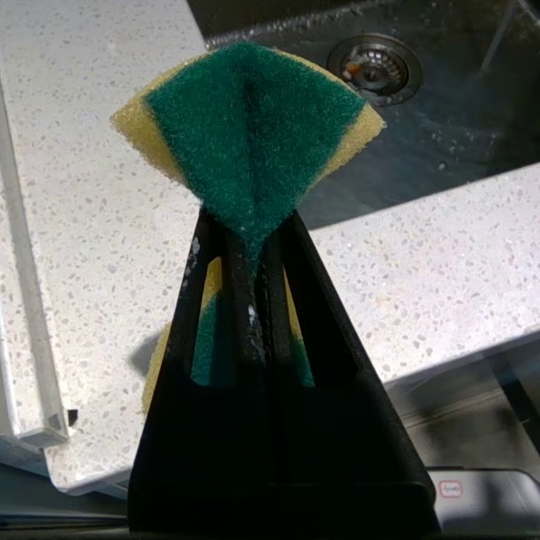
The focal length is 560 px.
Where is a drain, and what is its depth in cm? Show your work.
Position in the image: (371, 60)
Edge pixels: (345, 39), (412, 94)
Size in the image = sqrt((412 - 345)^2 + (94 - 39)^2) = 87 px
Physical size ≈ 11.5 cm
Depth = focal length * physical size / size in the image = 560 * 11.5 / 87 = 74.0 cm
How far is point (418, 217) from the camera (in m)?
0.360
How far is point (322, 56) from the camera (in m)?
0.718
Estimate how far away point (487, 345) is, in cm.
31.9
